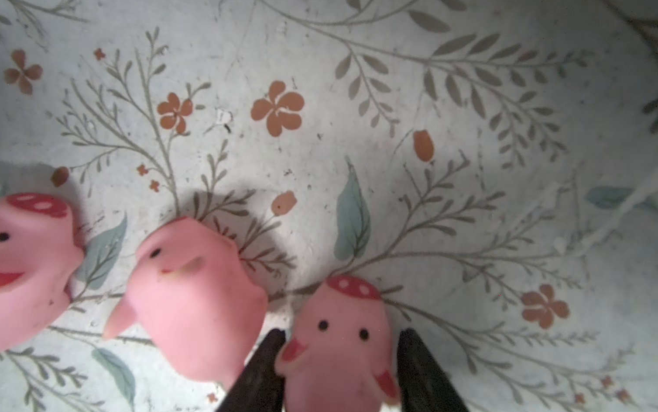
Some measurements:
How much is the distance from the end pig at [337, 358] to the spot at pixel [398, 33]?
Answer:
9.0 centimetres
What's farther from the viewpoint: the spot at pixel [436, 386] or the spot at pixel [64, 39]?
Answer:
The spot at pixel [64, 39]
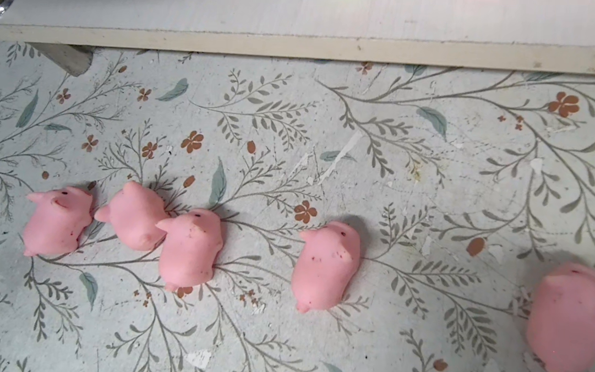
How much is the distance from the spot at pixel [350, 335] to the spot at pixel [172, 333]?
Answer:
11.1 centimetres
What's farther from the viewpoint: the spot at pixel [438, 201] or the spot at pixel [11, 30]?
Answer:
The spot at pixel [11, 30]
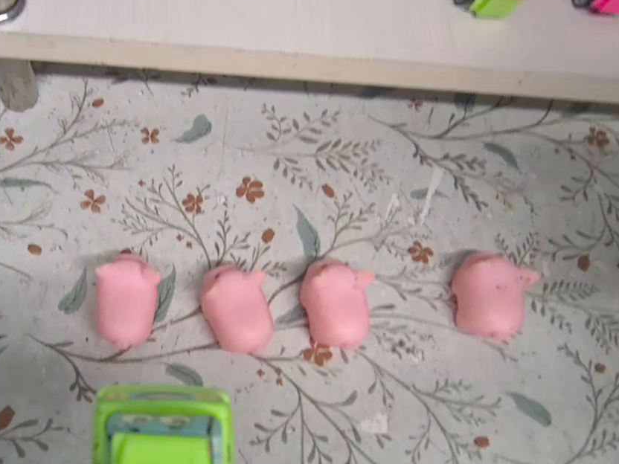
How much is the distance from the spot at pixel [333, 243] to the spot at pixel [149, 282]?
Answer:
11.6 centimetres
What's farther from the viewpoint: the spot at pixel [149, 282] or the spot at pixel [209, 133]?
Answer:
The spot at pixel [209, 133]
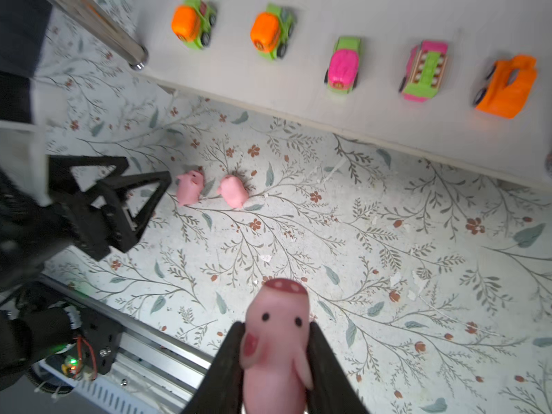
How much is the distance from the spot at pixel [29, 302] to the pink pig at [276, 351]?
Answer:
52.7 centimetres
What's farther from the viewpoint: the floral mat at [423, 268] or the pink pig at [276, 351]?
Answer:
The floral mat
